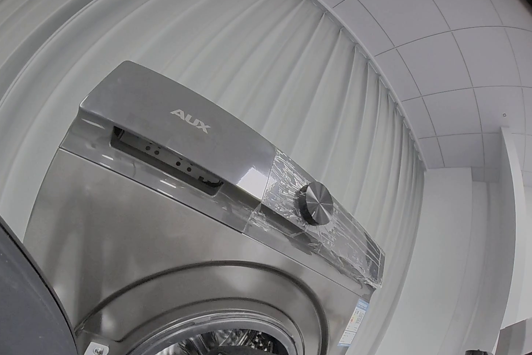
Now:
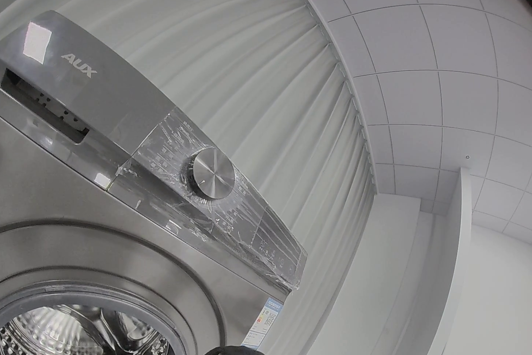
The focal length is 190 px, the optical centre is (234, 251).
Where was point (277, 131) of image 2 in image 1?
[320, 131]
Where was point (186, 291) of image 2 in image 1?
[297, 303]
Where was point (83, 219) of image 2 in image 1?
[226, 259]
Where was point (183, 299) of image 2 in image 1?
[295, 311]
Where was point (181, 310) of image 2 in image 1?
[294, 320]
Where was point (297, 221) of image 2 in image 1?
[356, 216]
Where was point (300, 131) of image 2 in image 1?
[341, 125]
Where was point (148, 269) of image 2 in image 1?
[272, 290]
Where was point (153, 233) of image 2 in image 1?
[279, 260]
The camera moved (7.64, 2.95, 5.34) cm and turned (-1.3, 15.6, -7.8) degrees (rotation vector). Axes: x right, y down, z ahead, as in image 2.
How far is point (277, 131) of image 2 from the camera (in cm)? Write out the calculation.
Same point in image 1: (320, 131)
Lens distortion: too large to triangulate
Estimated depth ≈ 94.7 cm
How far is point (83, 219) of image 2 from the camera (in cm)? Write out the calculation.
Same point in image 1: (226, 259)
Lens distortion: too large to triangulate
Estimated depth ≈ 15.0 cm
